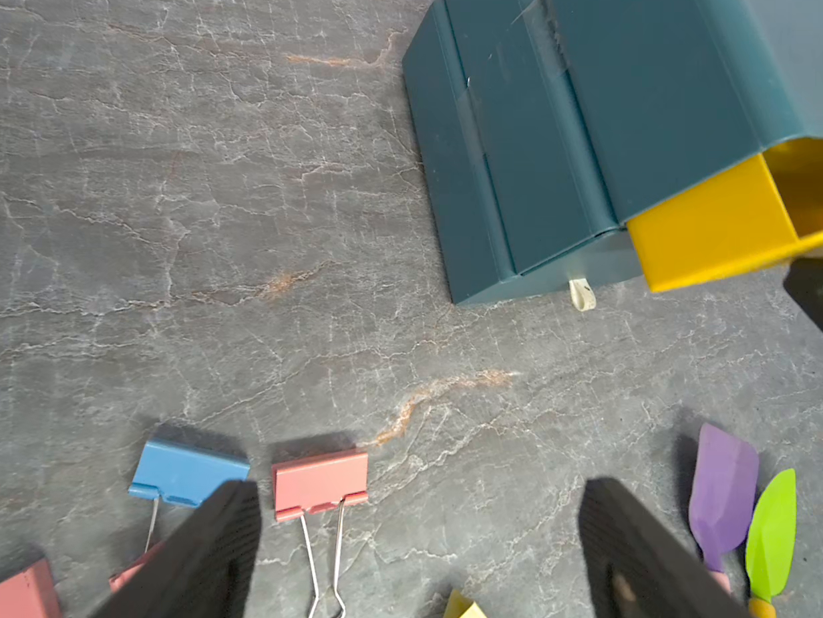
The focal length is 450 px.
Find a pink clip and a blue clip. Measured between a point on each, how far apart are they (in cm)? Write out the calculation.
Pink clip: pixel (315, 482), depth ≈ 24.6 cm
Blue clip: pixel (177, 474), depth ≈ 22.4 cm
Offset across the image ≈ 6.6 cm
Depth offset = 24.6 - 22.4 = 2.2 cm
Total distance = √(offset across the image² + depth offset²) = √(6.6² + 2.2²) = 7.0 cm
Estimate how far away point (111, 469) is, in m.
0.223
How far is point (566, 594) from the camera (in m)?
0.301
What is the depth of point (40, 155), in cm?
25.4
